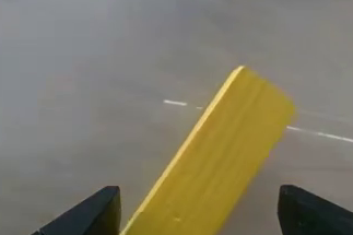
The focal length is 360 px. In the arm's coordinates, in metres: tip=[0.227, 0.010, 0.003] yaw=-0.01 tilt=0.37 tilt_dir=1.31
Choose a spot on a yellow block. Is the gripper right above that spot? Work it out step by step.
Yellow block: pixel (208, 173)
Going straight down, the gripper lands at: (209, 203)
Offset right in the image ~ -0.001 m
Offset up in the image ~ 0.010 m
Image right, in the arm's axes = (cos(yaw), sin(yaw)) = (cos(-0.01), sin(-0.01)) = (1.000, -0.010)
Image up, in the arm's axes = (-sin(yaw), cos(yaw)) = (0.010, 1.000)
Move = offset right * image right + offset up * image up = -0.001 * (1.000, -0.010) + 0.010 * (0.010, 1.000) = (-0.001, 0.010) m
Goal = tip + move = (0.227, 0.010) + (-0.001, 0.010) = (0.226, 0.020) m
Length of the move = sqrt((-0.001)**2 + 0.010**2) = 0.010 m
Lined up (within 0.02 m)? 0.010 < 0.02, so yes
